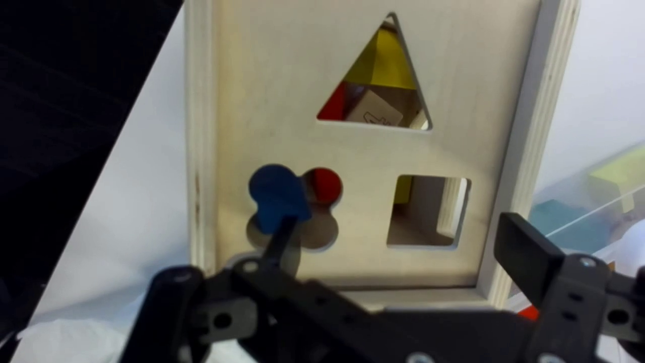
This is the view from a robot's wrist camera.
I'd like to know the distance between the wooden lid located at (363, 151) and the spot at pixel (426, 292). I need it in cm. 7.6cm
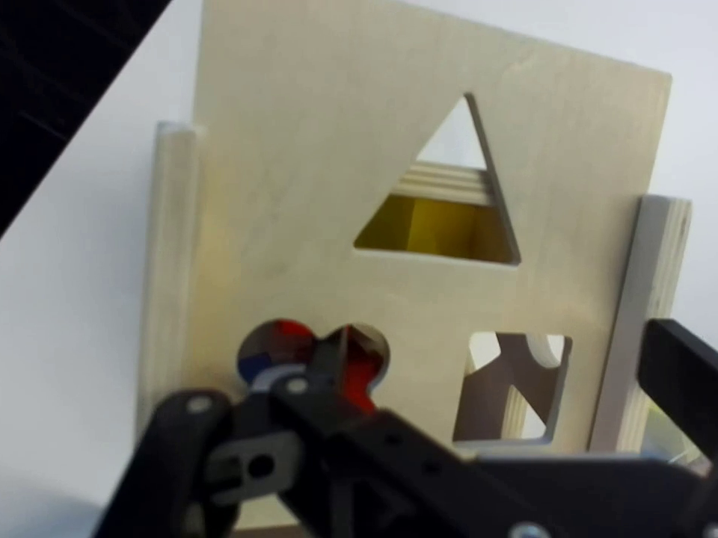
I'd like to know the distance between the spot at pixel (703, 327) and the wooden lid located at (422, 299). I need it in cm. 29.7cm
